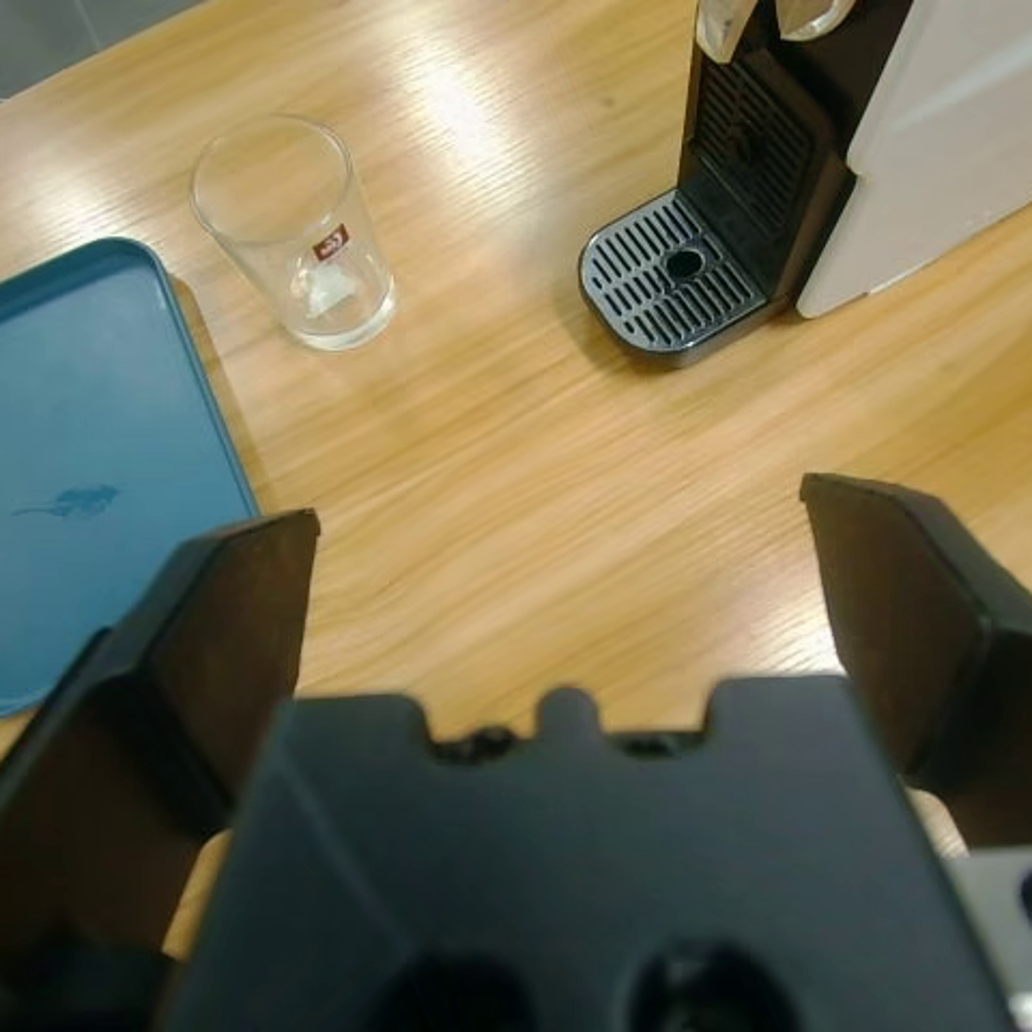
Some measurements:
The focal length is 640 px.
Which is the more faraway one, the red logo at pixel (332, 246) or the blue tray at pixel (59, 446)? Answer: The blue tray, it's more distant.
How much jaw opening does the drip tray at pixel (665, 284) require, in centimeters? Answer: My estimate is 7.3cm.
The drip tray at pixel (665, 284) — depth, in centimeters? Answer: 32.7cm from the camera.
